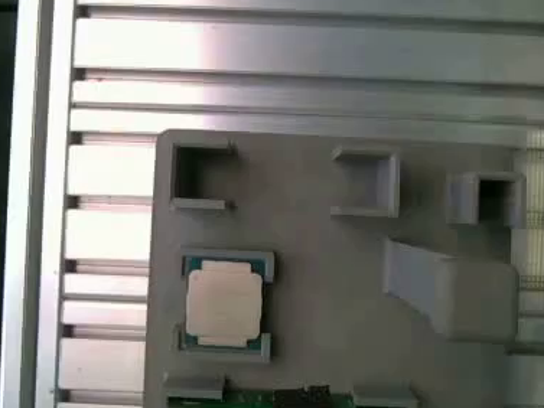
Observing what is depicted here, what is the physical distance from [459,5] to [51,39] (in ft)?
0.847

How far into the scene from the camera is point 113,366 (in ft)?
1.162

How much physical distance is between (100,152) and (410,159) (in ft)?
0.627

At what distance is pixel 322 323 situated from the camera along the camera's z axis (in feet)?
1.139

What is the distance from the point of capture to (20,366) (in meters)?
0.353

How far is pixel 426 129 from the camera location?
13.96 inches

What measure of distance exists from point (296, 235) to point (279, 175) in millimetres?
38

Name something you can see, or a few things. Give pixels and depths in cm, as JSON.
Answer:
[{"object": "green memory stick", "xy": [244, 404], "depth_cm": 33.1}]

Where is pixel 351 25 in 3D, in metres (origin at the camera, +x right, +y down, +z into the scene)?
(0.050, -0.112, 0.356)

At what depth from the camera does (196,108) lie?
356 millimetres

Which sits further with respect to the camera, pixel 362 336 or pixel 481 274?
pixel 362 336

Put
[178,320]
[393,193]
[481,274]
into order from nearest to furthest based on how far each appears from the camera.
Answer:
[481,274]
[393,193]
[178,320]

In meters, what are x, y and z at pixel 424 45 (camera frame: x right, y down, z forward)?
(0.095, -0.099, 0.355)

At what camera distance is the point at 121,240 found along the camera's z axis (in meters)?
0.355

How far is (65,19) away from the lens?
0.354 meters

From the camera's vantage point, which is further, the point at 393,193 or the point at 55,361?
the point at 55,361

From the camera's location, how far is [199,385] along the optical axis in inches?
13.00

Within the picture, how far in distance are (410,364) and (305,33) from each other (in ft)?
0.697
